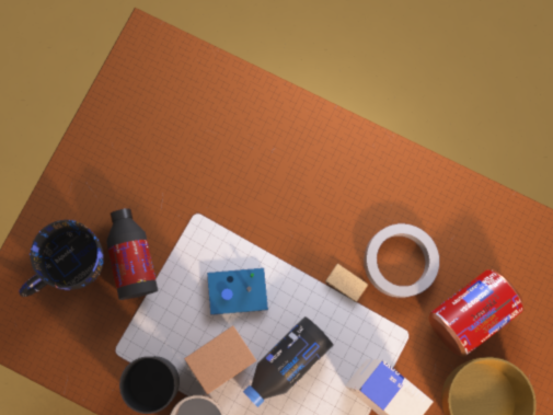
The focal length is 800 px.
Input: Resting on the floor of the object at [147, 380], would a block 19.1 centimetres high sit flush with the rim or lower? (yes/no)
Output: no
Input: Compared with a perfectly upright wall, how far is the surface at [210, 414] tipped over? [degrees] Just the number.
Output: 90
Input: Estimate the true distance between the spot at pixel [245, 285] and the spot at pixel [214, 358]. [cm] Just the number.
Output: 15.9
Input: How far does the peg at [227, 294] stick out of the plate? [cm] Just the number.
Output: 0.8
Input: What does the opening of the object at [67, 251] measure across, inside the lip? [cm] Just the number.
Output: 8.7
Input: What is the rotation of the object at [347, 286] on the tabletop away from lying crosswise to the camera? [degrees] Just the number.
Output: 34
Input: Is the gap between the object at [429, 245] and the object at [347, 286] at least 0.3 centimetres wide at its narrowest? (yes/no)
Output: yes
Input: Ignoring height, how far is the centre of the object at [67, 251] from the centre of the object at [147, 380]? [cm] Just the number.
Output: 20.4
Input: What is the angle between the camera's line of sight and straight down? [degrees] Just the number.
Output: 11
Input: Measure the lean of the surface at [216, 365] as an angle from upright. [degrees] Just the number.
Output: 90
